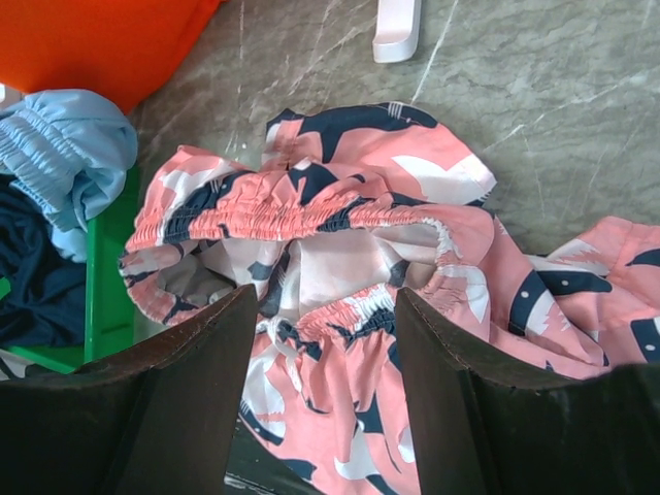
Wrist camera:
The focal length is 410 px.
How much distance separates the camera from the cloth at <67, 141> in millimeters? 325 mm
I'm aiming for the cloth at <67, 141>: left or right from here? Left
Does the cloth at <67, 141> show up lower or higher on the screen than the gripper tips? Higher
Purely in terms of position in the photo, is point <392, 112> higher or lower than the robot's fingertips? Higher
